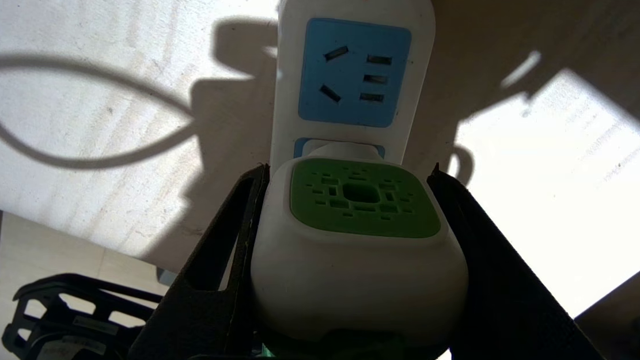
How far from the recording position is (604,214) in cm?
20.4

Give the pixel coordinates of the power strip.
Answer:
[351, 68]

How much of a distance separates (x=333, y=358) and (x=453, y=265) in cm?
3.0

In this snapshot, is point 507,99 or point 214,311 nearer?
point 214,311

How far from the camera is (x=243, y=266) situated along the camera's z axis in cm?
8.2

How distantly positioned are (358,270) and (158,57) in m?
0.138

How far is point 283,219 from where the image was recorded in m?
0.078

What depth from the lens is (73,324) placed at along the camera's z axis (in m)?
0.380

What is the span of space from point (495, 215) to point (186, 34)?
180 millimetres

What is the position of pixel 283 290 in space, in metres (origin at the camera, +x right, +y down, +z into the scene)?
(-0.007, 0.022, 0.073)

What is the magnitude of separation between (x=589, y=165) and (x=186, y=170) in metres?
0.204

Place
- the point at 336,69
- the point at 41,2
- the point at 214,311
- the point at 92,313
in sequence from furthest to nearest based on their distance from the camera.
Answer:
1. the point at 92,313
2. the point at 41,2
3. the point at 336,69
4. the point at 214,311

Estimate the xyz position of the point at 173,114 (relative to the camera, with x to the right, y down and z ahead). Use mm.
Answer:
(-68, -30, 176)

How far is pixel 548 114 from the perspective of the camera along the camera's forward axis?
6.96 inches

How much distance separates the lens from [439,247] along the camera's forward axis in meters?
0.077

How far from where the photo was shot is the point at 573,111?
176 millimetres

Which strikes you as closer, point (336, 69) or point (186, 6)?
point (336, 69)

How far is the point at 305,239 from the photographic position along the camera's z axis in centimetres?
7.4
